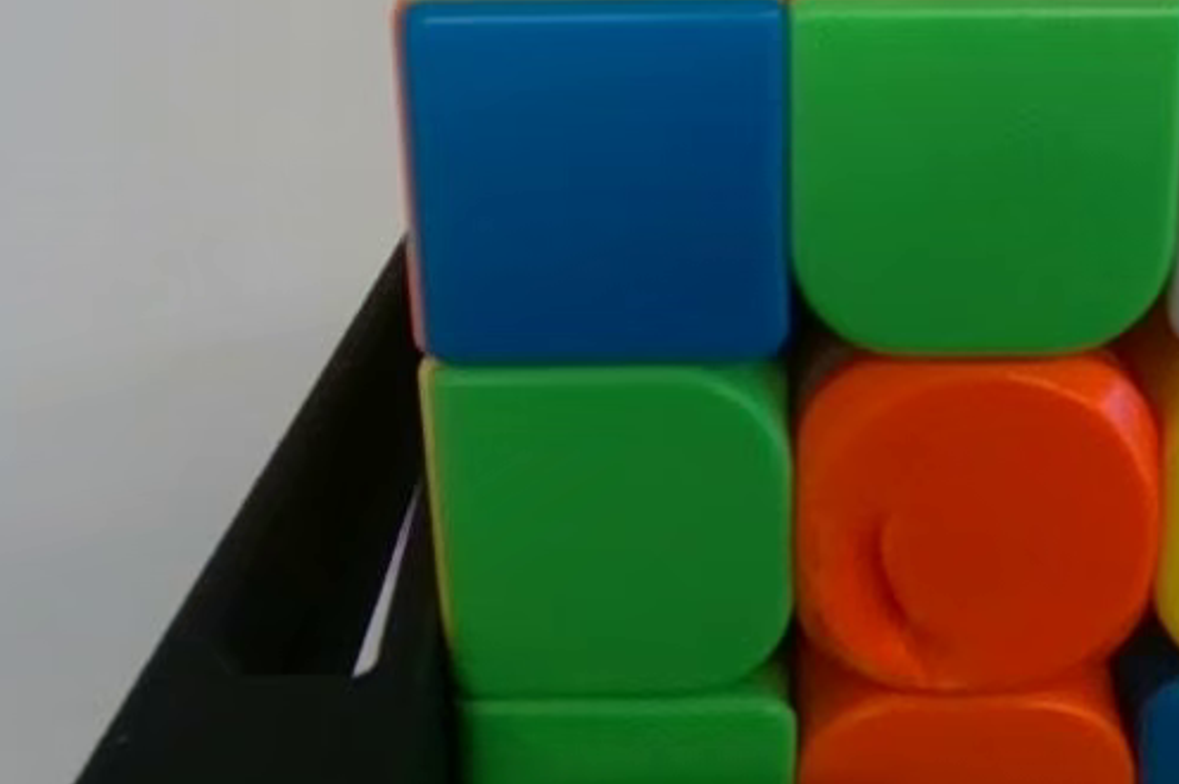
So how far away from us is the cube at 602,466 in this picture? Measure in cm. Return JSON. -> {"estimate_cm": 7.9}
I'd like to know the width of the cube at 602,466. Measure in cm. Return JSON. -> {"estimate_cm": 1.8}
